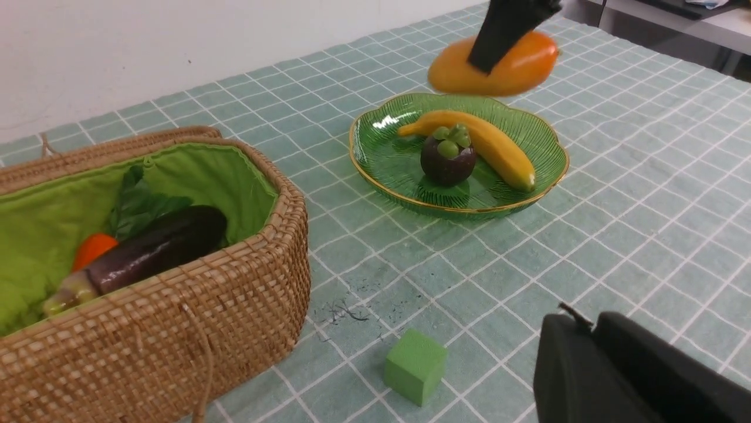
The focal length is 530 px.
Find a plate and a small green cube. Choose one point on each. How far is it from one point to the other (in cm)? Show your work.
Plate: at (384, 154), depth ≈ 65.1 cm
Small green cube: at (415, 359), depth ≈ 39.2 cm
Gap across the image ≈ 18.3 cm
Depth gap = 65.1 - 39.2 = 25.9 cm
Straight-line distance = √(gap across the image² + depth gap²) = √(18.3² + 25.9²) = 31.7 cm
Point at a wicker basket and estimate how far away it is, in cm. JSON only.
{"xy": [129, 360], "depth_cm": 32.5}
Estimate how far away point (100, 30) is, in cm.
66.1
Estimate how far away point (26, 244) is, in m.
0.416
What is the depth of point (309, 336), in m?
0.443
